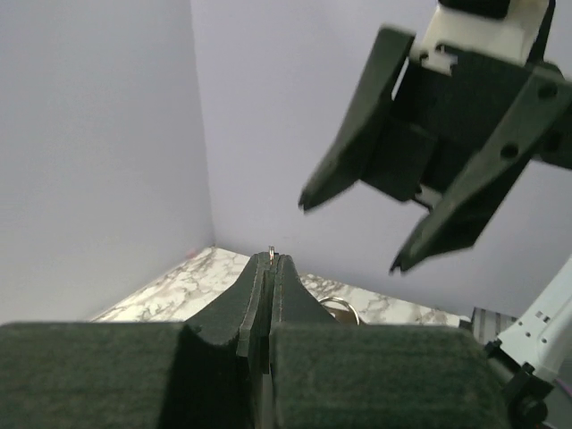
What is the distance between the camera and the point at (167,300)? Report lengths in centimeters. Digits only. 83.0
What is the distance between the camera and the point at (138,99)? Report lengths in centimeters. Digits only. 77.4
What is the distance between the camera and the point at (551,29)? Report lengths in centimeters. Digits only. 55.1
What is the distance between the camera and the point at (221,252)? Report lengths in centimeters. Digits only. 104.6
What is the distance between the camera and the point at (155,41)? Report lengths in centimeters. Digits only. 77.7
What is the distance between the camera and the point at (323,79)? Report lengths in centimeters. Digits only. 76.3
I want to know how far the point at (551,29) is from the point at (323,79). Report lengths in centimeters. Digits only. 40.3
